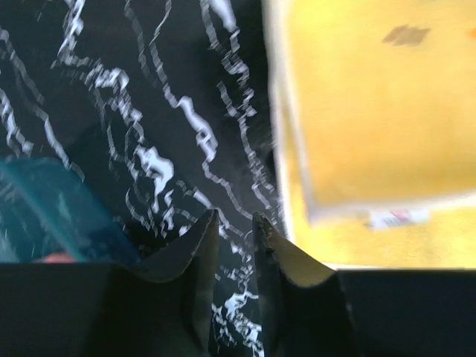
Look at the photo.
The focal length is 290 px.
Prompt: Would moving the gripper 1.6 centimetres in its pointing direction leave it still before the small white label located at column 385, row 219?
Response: Yes

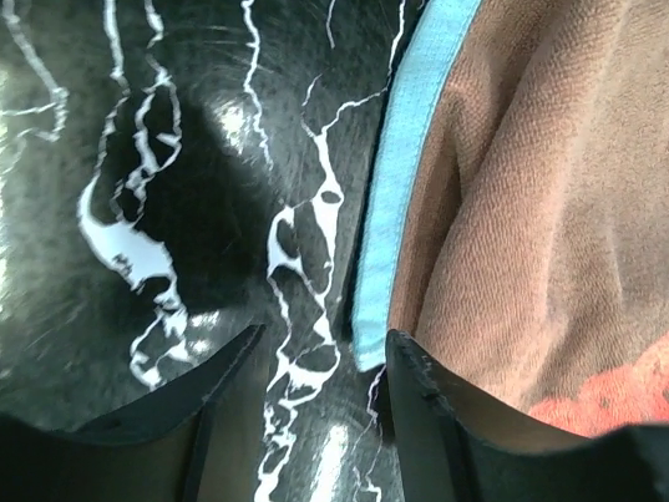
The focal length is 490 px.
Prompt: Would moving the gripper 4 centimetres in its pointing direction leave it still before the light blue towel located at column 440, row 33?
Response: Yes

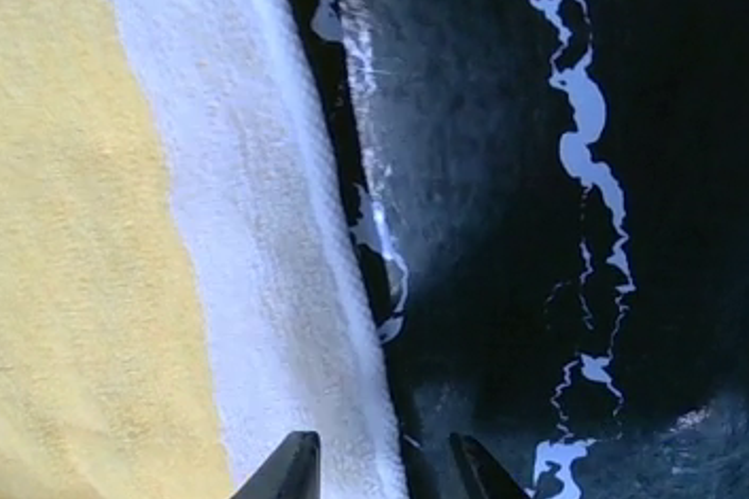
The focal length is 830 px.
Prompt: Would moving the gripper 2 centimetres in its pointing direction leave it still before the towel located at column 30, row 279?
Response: Yes

